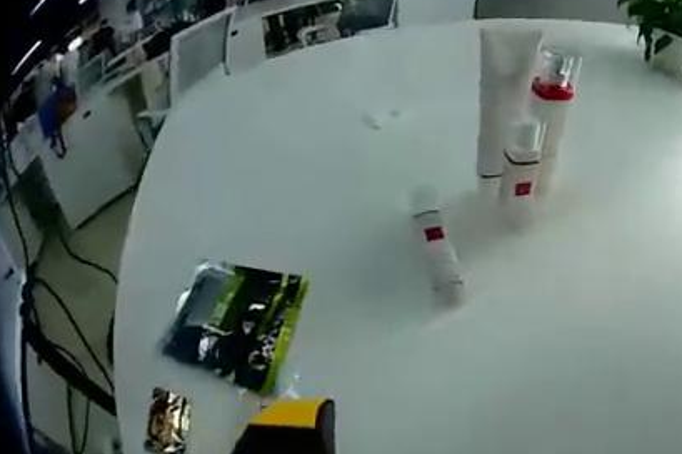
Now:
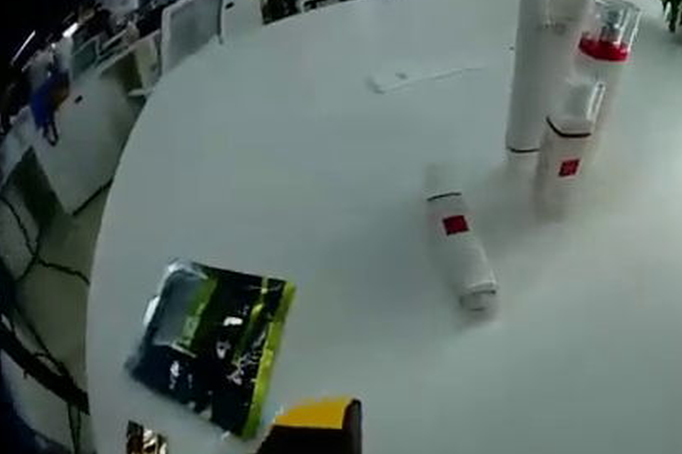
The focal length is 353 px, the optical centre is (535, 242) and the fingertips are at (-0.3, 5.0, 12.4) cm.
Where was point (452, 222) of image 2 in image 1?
[431, 232]
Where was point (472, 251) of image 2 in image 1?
[446, 255]
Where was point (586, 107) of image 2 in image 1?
[533, 141]
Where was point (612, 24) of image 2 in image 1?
[558, 70]
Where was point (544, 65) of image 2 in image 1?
[501, 108]
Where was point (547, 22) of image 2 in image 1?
[502, 73]
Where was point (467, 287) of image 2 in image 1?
[444, 286]
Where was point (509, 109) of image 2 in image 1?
[477, 143]
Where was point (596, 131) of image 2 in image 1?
[545, 158]
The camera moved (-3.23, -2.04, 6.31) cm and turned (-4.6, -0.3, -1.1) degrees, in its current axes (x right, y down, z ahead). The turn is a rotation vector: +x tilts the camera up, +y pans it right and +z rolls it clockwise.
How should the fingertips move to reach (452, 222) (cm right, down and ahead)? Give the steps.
Same point in image 1: (431, 232)
Lens distortion: small
Corrected for the turn = (431, 232) rotated by (4.6, 0.3, 1.1) degrees = (433, 202)
Parallax in y = 202 - 222 = -20 px
Pixels from centre = 202 - 242 = -40 px
Depth = (focal length · move down - pixels from centre · move ahead) / parallax = (353 · (-2.04) - (-40) · 6.31) / (-20) = (-720.12 - (-252.4)) / (-20) = -467.72 / (-20) = 23.4 cm
Right of the camera = (x - centre x) · depth / focal length = (452 - 535) · 23.4 / 353 = -5.5 cm
Down from the camera = (y - centre y) · depth / focal length = (222 - 242) · 23.4 / 353 = -1.3 cm
From the fingertips = (right, down, depth) - fingertips = (-5.5, -1.3, 23.4) - (-0.3, 5.0, 12.4) = (-5.2, -6.3, 11.0) cm
Would closing now pinch that exact spot? no
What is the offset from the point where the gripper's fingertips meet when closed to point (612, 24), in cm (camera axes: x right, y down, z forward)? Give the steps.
Same point in image 1: (558, 70)
Lens distortion: too large to triangulate
Depth by eye ≈ 23.2 cm
Right of the camera ≈ 6.1 cm
Down from the camera ≈ -17.0 cm
From the fingertips = (right, down, depth) - fingertips = (6.1, -17.0, 23.2) - (-0.3, 5.0, 12.4) = (6.4, -22.0, 10.8) cm
Would closing now pinch that exact spot? no
